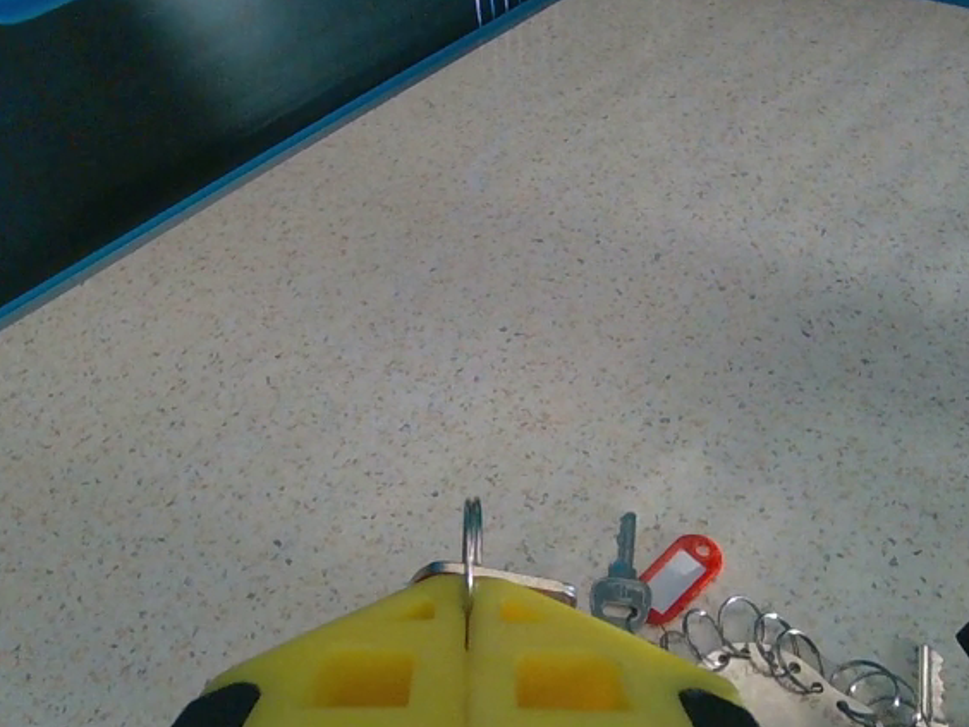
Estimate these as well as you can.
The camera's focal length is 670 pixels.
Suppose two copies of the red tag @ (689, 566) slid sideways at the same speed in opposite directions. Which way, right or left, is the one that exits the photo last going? left
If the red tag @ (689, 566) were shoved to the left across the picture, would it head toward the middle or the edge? the middle
